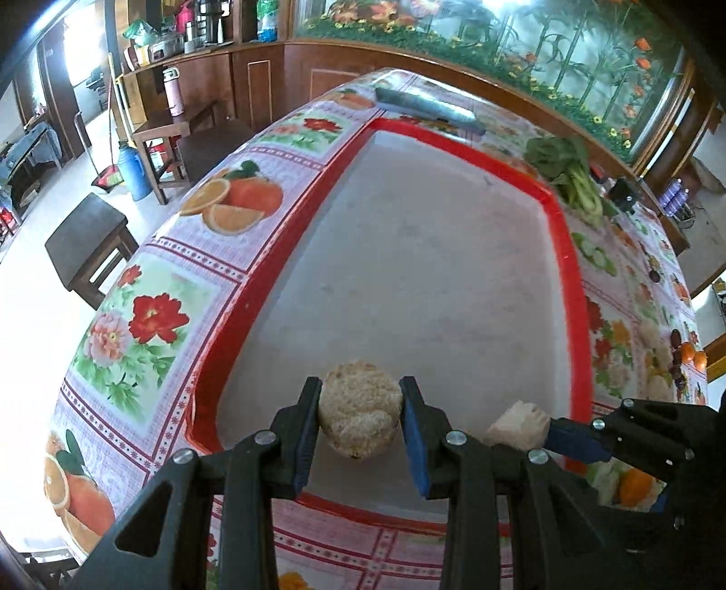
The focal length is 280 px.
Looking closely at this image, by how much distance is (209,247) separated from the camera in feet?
0.52

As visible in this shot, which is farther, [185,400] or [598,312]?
[598,312]

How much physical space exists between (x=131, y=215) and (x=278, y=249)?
5.259ft

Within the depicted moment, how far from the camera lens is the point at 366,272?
0.17m

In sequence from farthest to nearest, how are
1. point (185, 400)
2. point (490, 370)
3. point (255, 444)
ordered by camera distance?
point (490, 370) → point (185, 400) → point (255, 444)

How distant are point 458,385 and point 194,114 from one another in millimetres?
1336

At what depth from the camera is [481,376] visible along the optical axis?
147mm

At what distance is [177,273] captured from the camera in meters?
0.14

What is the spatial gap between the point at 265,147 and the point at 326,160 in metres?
0.06

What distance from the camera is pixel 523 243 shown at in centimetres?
20.9

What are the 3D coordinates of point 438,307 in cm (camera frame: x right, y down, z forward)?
(4.8, -0.3, 16.4)

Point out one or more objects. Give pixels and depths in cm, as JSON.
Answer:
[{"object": "red-rimmed tray", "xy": [572, 290], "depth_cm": 16.8}, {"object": "red tray", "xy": [572, 253], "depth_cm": 17.7}]

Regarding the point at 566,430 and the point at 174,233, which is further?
the point at 174,233

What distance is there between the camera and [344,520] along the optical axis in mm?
106

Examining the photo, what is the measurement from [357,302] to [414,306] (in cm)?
3.3

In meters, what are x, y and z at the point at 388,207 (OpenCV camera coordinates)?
(0.022, -0.080, 0.200)

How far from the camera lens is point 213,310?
142mm

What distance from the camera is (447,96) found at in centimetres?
37.4
